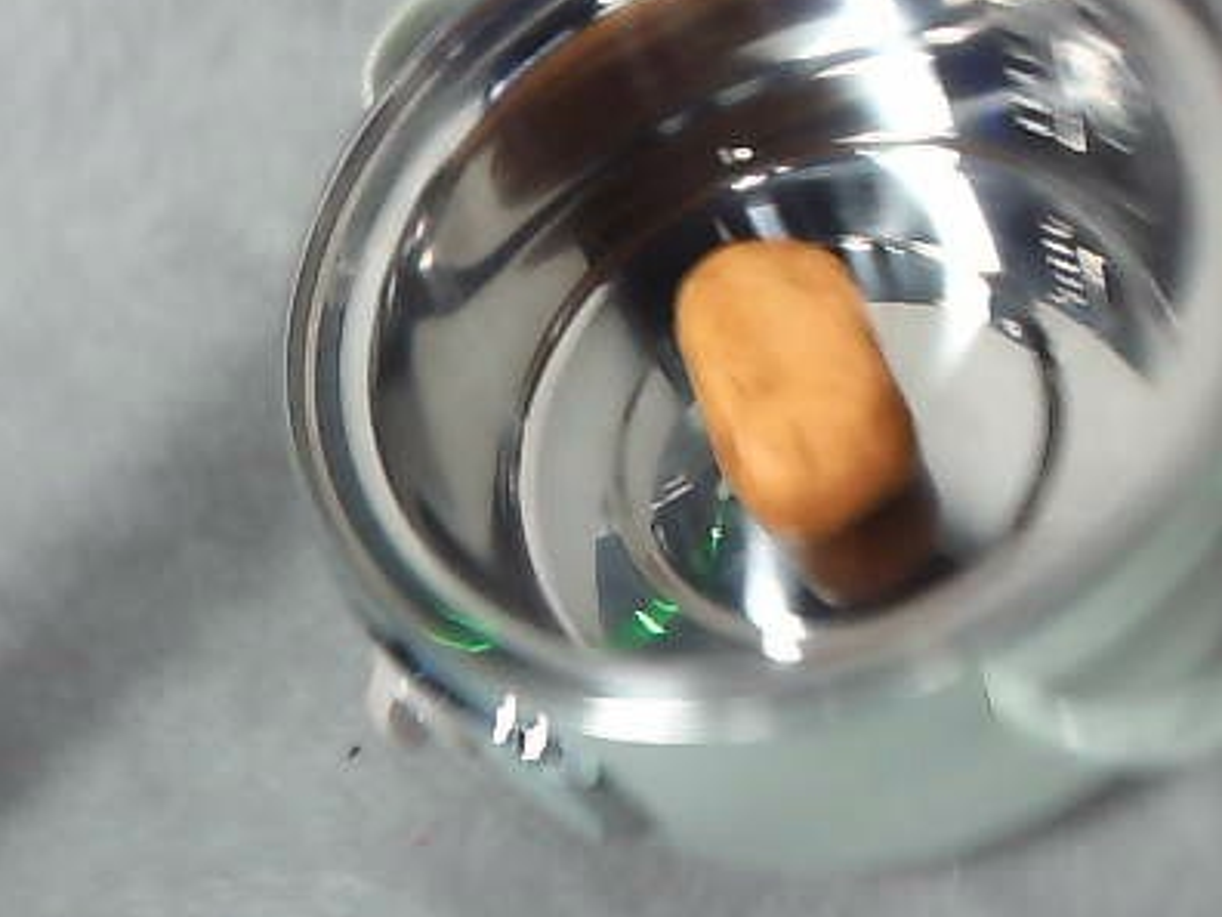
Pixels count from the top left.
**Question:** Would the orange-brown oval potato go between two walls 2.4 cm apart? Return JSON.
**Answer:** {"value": false}

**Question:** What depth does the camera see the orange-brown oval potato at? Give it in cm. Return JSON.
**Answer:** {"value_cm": 34.4}

